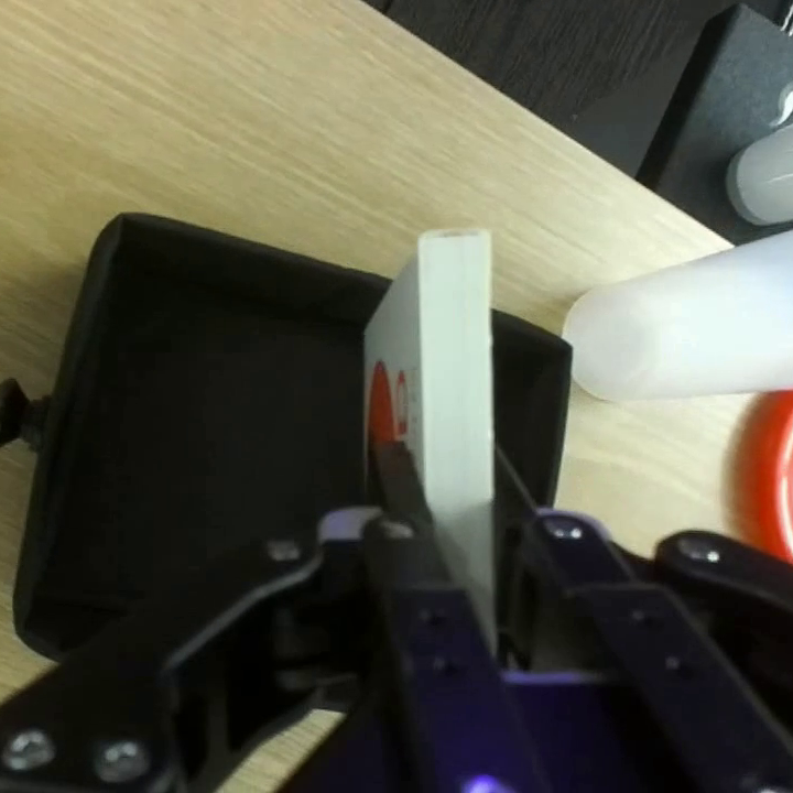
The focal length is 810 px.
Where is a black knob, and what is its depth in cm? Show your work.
Pixel: (12, 420)
Edges: (10, 441), (19, 385)
Apparent size = sqrt((19 - 10)^2 + (441 - 385)^2) = 57 px
Actual size: about 1.9 cm
Distance from the camera = focal length * actual size / apparent size = 810 * 1.9 / 57 = 27.0 cm
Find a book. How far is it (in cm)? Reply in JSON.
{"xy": [428, 398], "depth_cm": 14.5}
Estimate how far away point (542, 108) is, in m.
1.292
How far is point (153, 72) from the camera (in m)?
0.310
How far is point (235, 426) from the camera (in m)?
0.310
